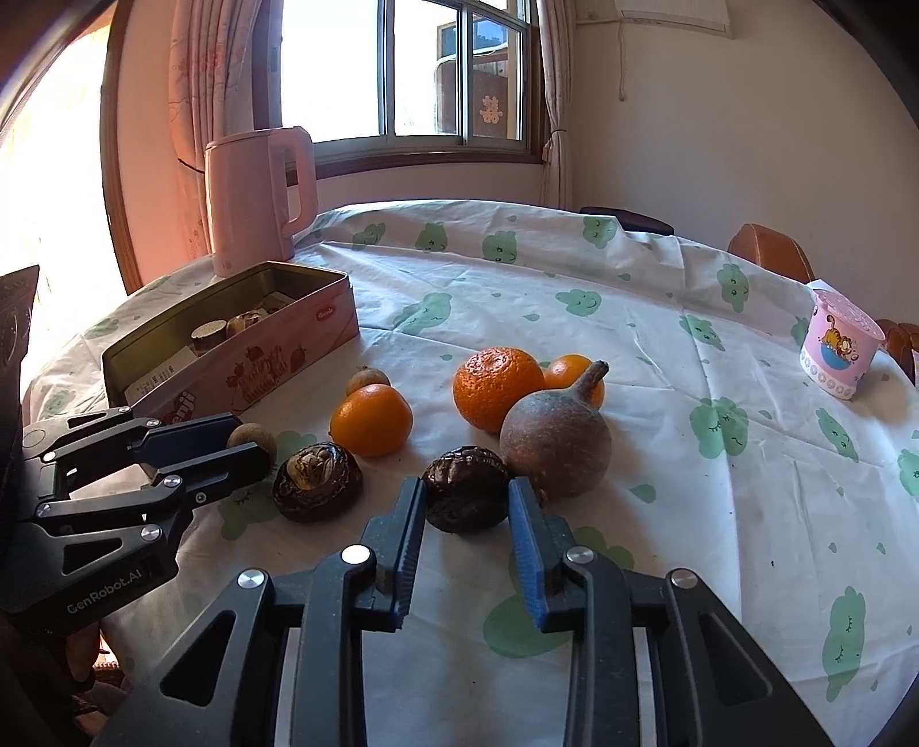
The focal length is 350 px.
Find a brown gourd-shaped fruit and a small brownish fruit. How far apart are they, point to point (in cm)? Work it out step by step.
Brown gourd-shaped fruit: at (556, 442), depth ≈ 12.7 cm
Small brownish fruit: at (250, 431), depth ≈ 14.0 cm
Gap in the image plane ≈ 13.2 cm
Depth gap = 14.0 - 12.7 = 1.3 cm
Straight-line distance = √(gap in the image plane² + depth gap²) = √(13.2² + 1.3²) = 13.3 cm
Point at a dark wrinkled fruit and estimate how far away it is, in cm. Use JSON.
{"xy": [467, 481], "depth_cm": 12.0}
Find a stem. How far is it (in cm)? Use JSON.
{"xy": [579, 385], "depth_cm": 14.7}
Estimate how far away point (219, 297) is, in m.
0.275
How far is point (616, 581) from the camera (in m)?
0.065
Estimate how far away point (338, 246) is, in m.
0.443
